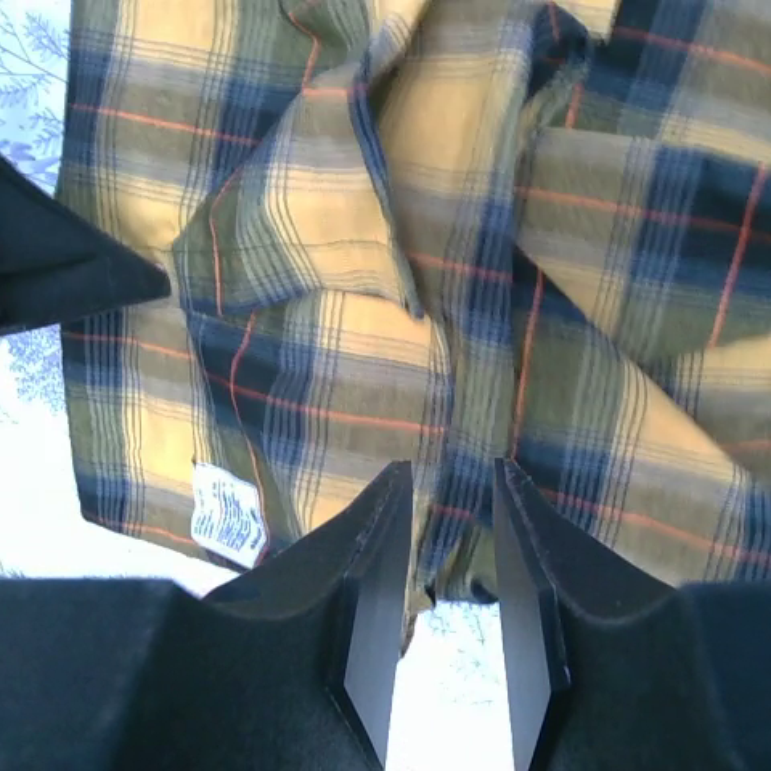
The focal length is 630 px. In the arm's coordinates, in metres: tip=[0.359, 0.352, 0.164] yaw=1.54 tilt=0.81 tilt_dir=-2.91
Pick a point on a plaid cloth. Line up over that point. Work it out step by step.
Plaid cloth: pixel (636, 249)
Going straight down, the gripper lands at: (527, 412)
Gap right in the picture ~ 0.041 m
Gap up in the picture ~ 0.064 m
Picture right, in the arm's axes = (cos(yaw), sin(yaw)) = (cos(1.54), sin(1.54)) = (0.031, 1.000)
Picture up, in the arm's axes = (-sin(yaw), cos(yaw)) = (-1.000, 0.031)
Move = gap right * picture right + gap up * picture up = 0.041 * (0.031, 1.000) + 0.064 * (-1.000, 0.031) = (-0.063, 0.043) m
Target = tip + move = (0.359, 0.352) + (-0.063, 0.043) = (0.296, 0.395) m
Distance to move = sqrt((-0.063)**2 + 0.043**2) = 0.076 m
Lined up to begin with (within 0.02 m)? 0.076 >= 0.02, so no
